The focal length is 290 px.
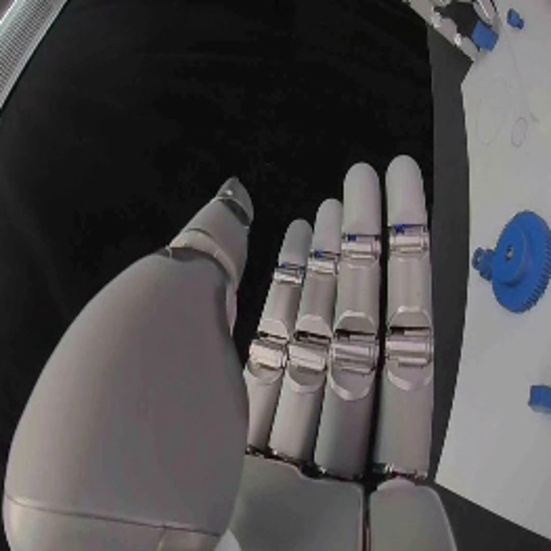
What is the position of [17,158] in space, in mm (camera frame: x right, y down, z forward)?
(-867, -347, 679)

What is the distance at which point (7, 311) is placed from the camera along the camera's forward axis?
0.544m

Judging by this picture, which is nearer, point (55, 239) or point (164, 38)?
point (55, 239)

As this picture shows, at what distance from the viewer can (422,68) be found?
748 millimetres

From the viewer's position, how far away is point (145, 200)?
629 mm

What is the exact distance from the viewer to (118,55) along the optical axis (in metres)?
0.783

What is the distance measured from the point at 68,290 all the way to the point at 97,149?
1.114 feet

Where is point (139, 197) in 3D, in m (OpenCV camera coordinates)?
(-0.327, -0.156, 0.630)

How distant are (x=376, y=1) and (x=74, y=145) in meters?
1.051

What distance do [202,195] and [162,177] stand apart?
11.7 cm

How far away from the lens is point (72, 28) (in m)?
0.878

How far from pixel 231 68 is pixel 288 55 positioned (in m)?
0.167

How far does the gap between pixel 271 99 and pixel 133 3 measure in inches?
31.46

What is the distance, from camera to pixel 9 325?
1.754 ft

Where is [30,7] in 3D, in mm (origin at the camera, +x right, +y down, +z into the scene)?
(-1107, -1095, 791)

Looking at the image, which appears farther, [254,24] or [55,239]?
[254,24]

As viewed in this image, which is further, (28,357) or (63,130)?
(63,130)

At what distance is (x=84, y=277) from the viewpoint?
22.72 inches

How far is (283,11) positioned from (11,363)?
1.184 meters

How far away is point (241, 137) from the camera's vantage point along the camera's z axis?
0.673 metres

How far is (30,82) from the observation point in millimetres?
792
